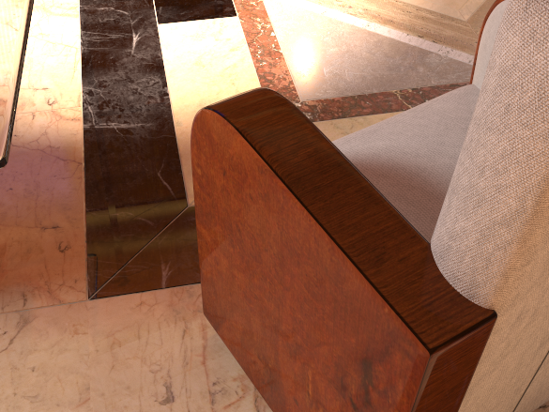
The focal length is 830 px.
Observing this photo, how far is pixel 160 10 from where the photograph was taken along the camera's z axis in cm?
251

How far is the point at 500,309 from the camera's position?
3.15ft

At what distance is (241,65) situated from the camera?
7.55ft

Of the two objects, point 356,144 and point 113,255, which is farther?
point 113,255

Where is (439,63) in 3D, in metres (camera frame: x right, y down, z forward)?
(0.46, -0.40, 2.31)

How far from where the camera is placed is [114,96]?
86.5 inches

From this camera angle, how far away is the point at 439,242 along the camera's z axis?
978mm

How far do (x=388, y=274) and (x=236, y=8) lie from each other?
1.71 metres

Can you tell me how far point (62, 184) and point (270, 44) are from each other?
2.53 feet

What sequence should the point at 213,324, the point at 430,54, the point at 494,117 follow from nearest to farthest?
the point at 494,117
the point at 213,324
the point at 430,54

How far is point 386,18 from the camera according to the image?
2.49 m

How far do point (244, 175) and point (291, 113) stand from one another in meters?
0.11

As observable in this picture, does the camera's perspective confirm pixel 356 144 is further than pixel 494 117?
Yes

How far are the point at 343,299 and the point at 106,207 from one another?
969 mm

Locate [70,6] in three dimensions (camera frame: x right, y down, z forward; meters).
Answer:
(-0.63, -0.62, 2.54)

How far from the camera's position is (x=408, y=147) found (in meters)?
1.45

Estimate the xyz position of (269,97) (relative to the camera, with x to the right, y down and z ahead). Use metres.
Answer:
(-0.01, -0.16, 1.20)

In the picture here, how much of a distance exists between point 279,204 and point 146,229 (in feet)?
2.59

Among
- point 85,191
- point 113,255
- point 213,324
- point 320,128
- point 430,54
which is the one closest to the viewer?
point 213,324

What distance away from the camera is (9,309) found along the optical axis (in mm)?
1683

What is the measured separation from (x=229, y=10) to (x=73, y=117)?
0.66m

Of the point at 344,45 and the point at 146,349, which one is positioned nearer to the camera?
the point at 146,349

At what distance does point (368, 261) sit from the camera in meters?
1.00
